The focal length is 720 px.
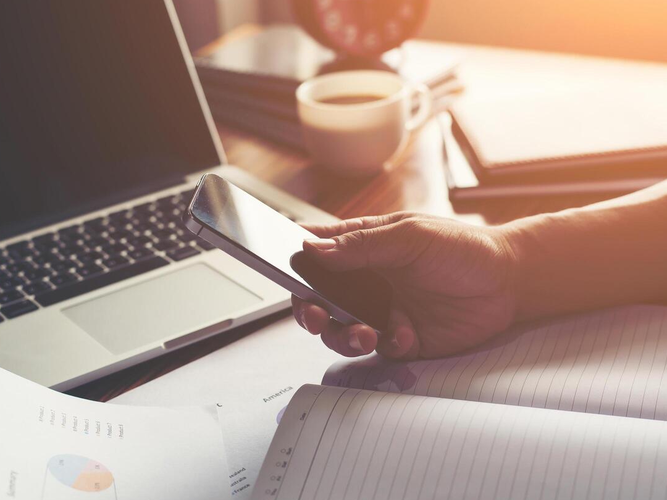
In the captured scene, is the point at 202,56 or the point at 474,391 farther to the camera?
the point at 202,56

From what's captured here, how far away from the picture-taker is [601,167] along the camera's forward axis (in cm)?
75

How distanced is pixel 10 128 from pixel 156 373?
0.32 m

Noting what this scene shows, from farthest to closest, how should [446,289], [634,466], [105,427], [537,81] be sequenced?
1. [537,81]
2. [446,289]
3. [105,427]
4. [634,466]

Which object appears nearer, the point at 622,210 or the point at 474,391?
the point at 474,391

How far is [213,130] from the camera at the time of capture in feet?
2.73

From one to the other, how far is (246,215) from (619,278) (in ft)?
1.02

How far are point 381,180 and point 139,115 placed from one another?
0.28m

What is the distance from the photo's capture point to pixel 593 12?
1.42 metres

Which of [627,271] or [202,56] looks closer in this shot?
[627,271]

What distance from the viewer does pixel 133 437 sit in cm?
47

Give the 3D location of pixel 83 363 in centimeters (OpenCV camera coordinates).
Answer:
(-19, 9, 55)

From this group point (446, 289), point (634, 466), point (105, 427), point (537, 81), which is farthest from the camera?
point (537, 81)

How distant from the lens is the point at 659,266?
0.60 meters

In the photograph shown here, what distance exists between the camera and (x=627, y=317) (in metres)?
0.56

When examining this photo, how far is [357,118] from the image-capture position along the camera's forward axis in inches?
31.0

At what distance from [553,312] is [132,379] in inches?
13.4

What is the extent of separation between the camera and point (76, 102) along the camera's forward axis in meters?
0.75

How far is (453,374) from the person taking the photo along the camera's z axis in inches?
20.4

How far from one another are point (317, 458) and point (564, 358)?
20 centimetres

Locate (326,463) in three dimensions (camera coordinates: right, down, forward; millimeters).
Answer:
(-4, 130, 439)

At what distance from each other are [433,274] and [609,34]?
1082 mm

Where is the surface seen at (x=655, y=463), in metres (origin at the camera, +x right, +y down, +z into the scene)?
(0.18, 0.12, 0.39)
